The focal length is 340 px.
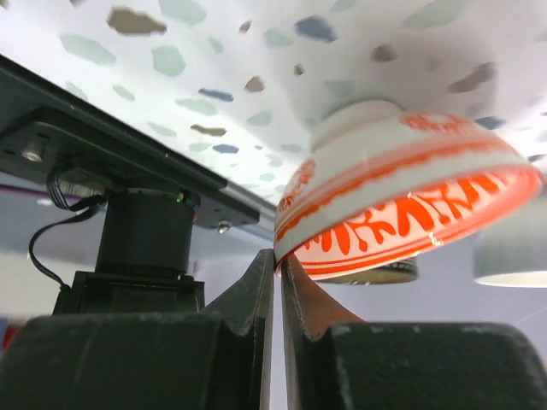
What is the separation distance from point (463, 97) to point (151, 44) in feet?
0.450

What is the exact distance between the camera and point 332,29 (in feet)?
0.393

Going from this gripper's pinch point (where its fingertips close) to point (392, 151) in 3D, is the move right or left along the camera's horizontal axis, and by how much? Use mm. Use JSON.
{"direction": "right", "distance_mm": 35}

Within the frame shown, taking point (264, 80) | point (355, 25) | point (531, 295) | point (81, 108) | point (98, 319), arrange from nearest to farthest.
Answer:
point (98, 319) < point (355, 25) < point (264, 80) < point (81, 108) < point (531, 295)

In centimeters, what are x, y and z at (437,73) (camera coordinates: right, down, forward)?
(6.6, -5.7, 13.9)

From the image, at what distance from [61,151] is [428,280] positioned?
0.388 m

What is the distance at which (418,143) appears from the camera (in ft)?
0.325

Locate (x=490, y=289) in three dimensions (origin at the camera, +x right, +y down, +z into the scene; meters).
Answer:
(0.230, 0.087, 0.365)

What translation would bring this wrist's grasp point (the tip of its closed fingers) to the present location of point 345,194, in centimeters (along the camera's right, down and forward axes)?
(2.1, -2.3, -4.8)

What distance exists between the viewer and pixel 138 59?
0.138 m

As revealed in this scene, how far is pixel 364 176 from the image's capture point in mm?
100

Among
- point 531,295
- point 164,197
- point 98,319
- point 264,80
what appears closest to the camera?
point 98,319

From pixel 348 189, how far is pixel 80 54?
122 millimetres

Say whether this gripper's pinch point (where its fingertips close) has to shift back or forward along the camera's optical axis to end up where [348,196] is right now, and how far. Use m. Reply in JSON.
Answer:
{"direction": "back", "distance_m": 0.049}

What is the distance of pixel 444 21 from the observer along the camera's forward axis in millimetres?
115

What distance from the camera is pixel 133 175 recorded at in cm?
22.9

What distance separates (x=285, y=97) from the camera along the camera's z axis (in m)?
0.159

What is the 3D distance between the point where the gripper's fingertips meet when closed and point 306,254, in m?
0.032

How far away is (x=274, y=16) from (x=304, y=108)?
0.055 m

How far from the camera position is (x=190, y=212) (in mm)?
271

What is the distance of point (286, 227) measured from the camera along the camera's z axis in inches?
4.64

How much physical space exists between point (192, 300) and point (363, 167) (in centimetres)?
16.3

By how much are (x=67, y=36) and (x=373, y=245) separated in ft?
0.541

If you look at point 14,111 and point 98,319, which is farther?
point 14,111

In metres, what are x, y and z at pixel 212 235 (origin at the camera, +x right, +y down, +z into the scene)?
(-0.083, 0.031, 0.411)

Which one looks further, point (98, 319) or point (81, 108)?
point (81, 108)

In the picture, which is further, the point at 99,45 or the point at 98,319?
the point at 99,45
